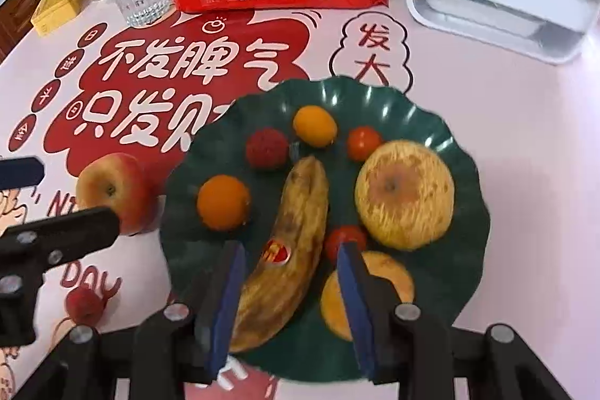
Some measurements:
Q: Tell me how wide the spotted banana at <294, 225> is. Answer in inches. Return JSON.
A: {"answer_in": 1.4}
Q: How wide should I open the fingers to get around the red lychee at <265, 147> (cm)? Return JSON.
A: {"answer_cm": 3.4}
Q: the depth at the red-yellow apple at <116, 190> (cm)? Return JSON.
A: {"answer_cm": 22.0}
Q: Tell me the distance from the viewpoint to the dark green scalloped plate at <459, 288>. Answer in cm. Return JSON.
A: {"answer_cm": 18.1}
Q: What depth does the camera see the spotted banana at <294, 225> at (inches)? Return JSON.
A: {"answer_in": 7.9}
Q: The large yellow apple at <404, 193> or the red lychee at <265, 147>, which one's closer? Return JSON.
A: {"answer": "large yellow apple"}
